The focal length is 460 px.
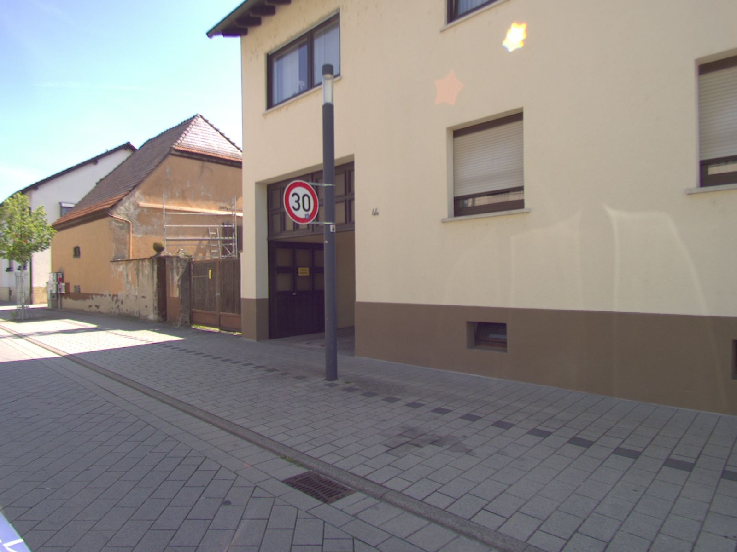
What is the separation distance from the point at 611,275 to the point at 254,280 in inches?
292

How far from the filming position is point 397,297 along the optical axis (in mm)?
7685

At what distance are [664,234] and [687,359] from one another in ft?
4.28

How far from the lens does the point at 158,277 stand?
14909 mm

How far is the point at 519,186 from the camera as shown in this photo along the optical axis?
6.89m

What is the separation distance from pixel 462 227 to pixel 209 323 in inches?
345

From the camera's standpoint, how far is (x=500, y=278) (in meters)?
6.46

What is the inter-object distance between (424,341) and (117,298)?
47.9 feet

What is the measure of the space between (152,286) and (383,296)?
406 inches

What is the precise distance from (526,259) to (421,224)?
177cm

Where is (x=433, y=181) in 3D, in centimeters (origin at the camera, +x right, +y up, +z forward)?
(99, 141, 715)

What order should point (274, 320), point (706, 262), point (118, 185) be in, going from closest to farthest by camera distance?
point (706, 262) → point (274, 320) → point (118, 185)

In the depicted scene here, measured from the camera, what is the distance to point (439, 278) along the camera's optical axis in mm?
7120

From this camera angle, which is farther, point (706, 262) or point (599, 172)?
point (599, 172)

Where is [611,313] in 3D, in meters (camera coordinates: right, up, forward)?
(2.81, -0.42, 5.51)

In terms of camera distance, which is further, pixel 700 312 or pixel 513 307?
pixel 513 307

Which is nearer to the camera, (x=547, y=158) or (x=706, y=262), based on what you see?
(x=706, y=262)

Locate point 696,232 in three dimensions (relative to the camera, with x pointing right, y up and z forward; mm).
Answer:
(3390, 438, 4988)

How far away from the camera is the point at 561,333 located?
5.87 m

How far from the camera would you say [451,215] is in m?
6.87

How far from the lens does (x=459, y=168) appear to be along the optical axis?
7.04 metres

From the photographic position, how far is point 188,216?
786 inches

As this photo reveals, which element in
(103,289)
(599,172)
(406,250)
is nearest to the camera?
(599,172)
